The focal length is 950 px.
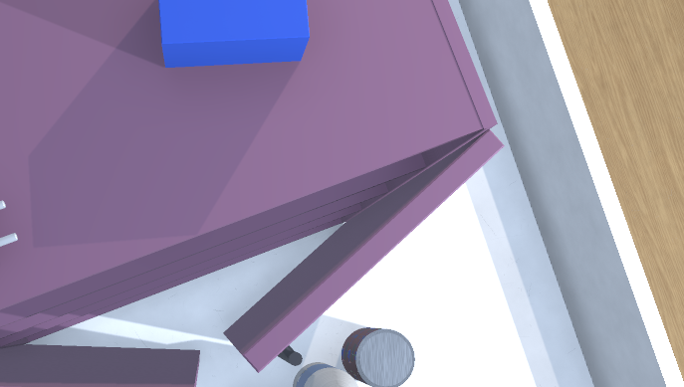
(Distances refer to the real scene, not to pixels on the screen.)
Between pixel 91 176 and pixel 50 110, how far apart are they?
0.144 feet

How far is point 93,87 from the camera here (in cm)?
53.9

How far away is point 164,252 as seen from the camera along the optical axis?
2.232 feet

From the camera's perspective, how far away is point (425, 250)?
1178 millimetres

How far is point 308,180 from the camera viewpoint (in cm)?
54.9

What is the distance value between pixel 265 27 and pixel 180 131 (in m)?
0.083

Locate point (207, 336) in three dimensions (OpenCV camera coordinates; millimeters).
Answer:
(-160, 171, 1127)

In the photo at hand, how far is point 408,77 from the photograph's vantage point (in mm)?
566

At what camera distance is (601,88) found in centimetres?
208.5

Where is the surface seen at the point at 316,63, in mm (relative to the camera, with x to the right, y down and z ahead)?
(-15, -77, 559)

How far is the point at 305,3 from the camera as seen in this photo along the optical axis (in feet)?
1.675

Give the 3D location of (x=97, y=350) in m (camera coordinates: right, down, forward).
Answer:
(-0.259, 0.166, 0.997)

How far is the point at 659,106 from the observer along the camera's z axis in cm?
209.9

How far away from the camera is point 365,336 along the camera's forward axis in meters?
1.036
